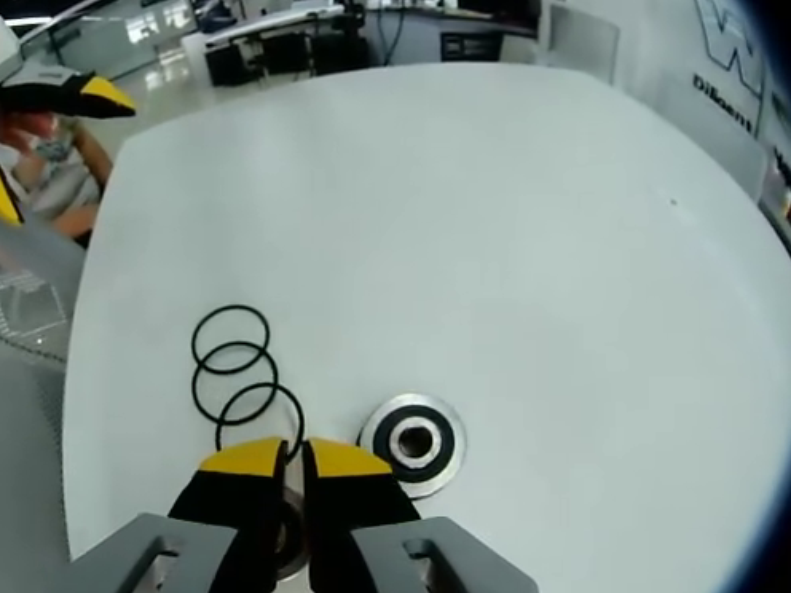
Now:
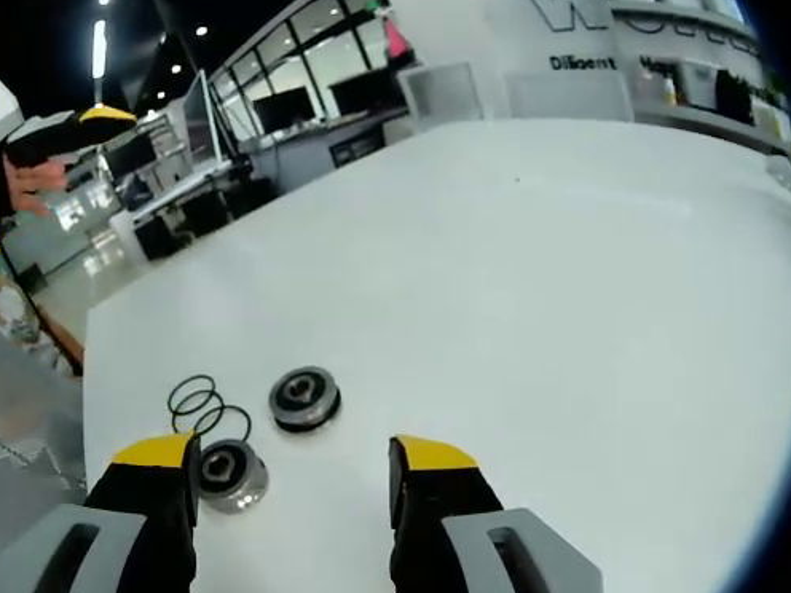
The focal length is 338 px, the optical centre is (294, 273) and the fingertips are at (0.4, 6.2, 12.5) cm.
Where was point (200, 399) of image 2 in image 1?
[242, 355]
